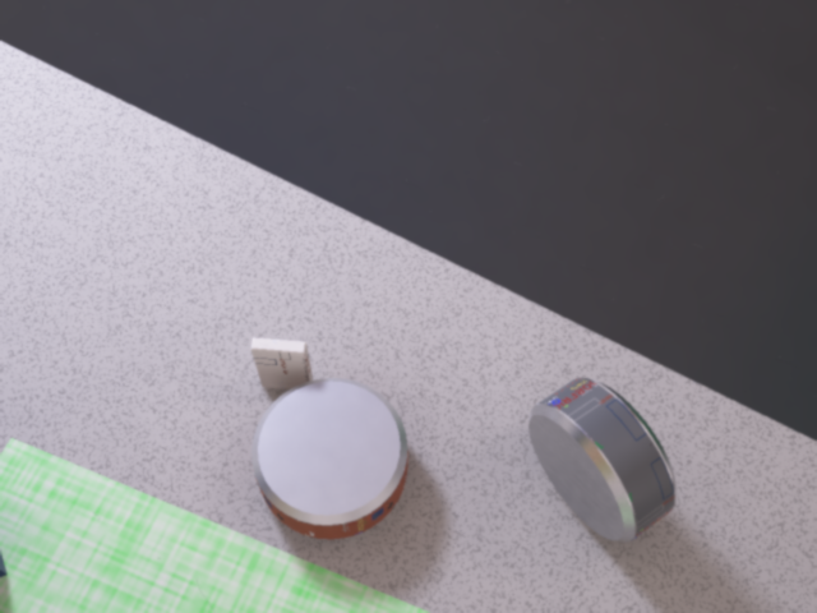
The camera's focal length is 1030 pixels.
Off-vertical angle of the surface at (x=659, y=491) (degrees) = 35
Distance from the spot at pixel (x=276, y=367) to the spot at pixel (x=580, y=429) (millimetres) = 179
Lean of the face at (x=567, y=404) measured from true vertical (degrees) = 52
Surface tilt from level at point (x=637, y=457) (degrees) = 24
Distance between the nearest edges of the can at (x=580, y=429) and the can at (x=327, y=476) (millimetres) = 67
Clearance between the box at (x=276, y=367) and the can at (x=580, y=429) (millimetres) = 127
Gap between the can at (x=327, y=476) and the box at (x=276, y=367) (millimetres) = 8
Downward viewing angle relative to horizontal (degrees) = 61
